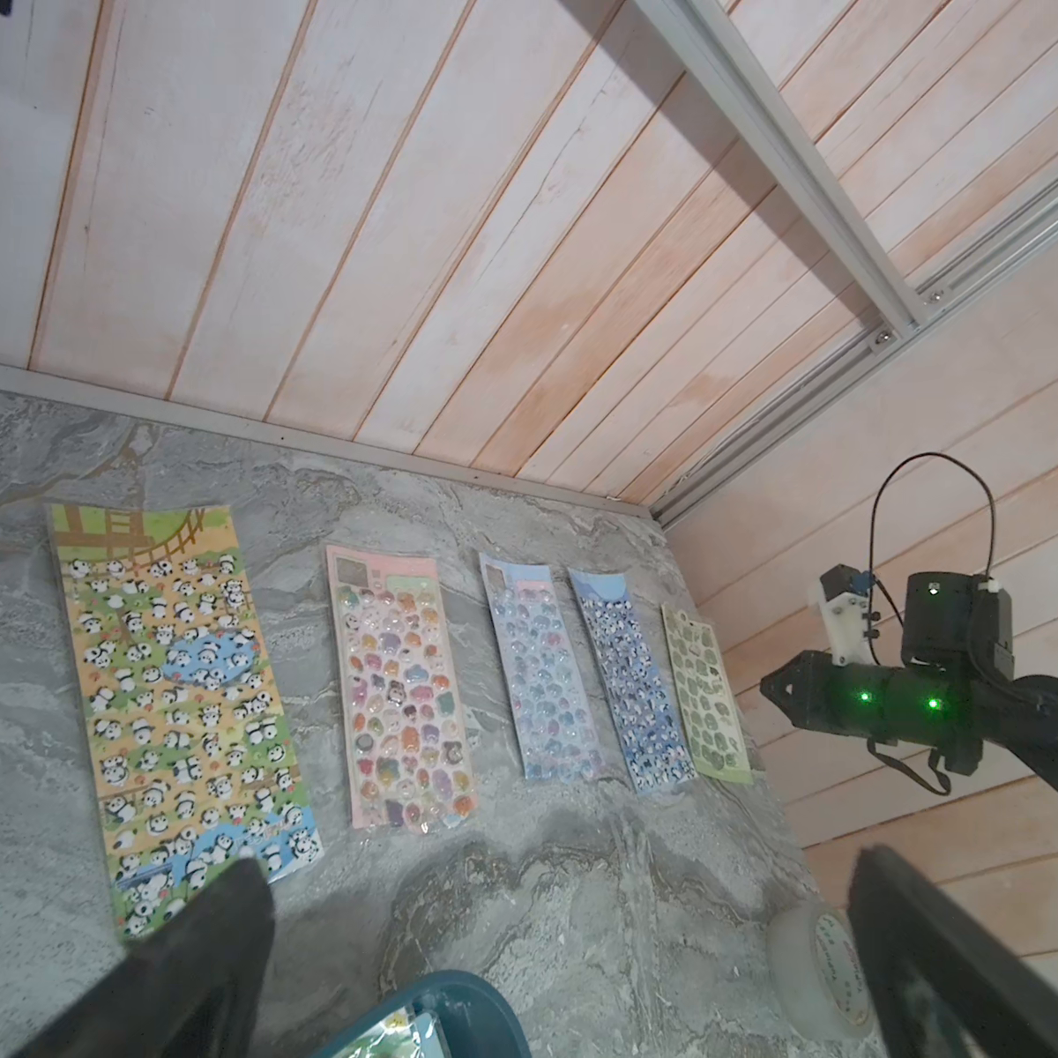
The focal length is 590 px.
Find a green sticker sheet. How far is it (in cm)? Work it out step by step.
Position in the image: (697, 670)
Opposite edges: (684, 613), (726, 780)
Span in pixels = √((726 - 684)² + (780 - 613)²) = 172 px
Real span ≈ 18.5 cm
Depth = focal length × real span / span in pixels = 590 × 18.5 / 172 = 63.5 cm
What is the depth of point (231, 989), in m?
0.082
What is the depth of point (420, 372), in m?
0.502
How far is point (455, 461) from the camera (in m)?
0.610
